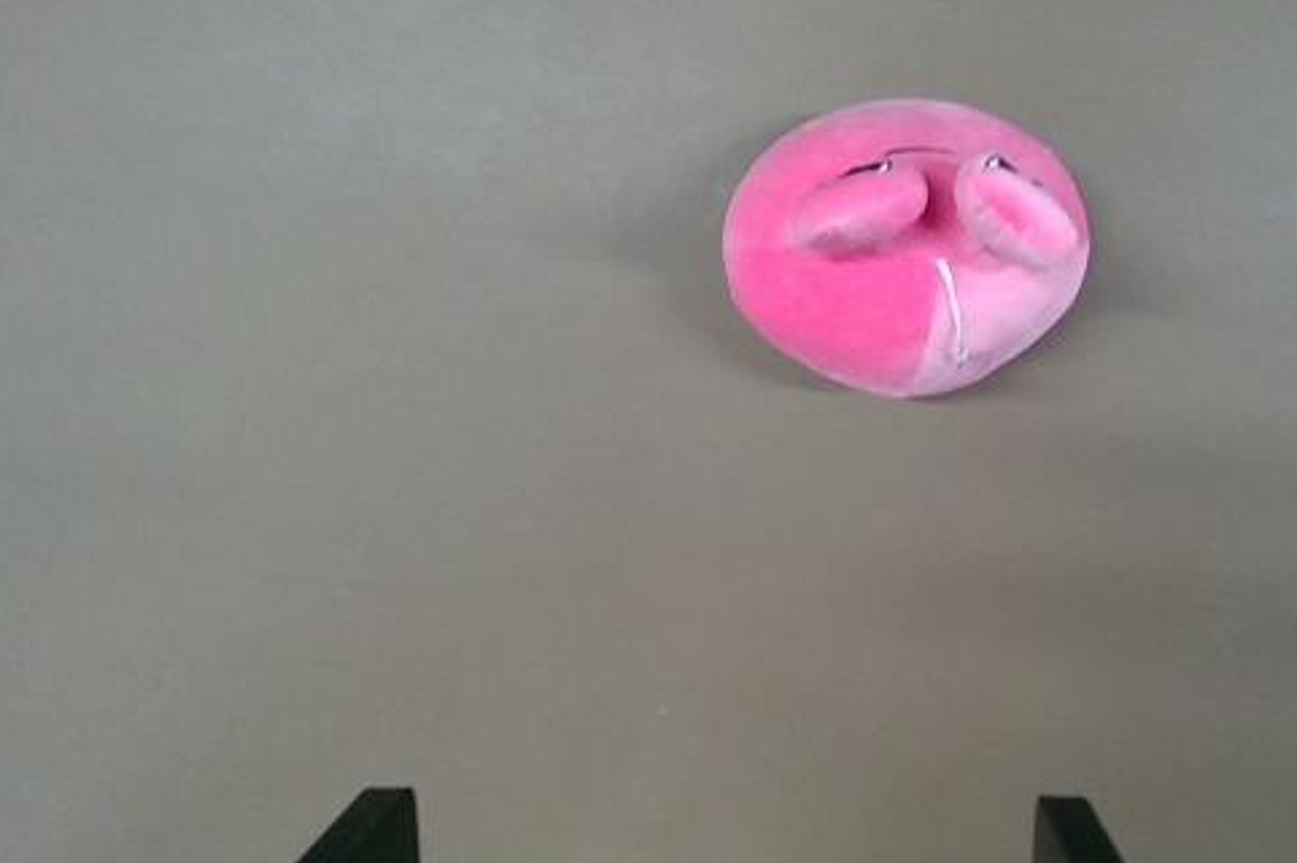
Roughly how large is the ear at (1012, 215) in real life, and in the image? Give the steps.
Physical span ≈ 5.8 cm
Opposite edges: (958, 177), (1070, 257)
Apparent span = √((1070 − 958)² + (257 − 177)²) = 138 px
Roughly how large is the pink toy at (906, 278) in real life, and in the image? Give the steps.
Physical span ≈ 14.6 cm
Opposite edges: (906, 101), (906, 395)
Apparent span = 395 − 101 = 294 px
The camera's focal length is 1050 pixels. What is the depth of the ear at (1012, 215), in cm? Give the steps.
Distance from the camera = focal length × physical span ÷ apparent span = 1050 × 5.8 ÷ 138 = 44.1 cm
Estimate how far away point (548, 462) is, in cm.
64.7
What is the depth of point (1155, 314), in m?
0.607
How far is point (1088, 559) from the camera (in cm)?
64.2
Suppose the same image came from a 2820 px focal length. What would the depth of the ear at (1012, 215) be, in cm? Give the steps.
Distance from the camera = focal length × physical span ÷ apparent span = 2820 × 5.8 ÷ 138 = 118.5 cm
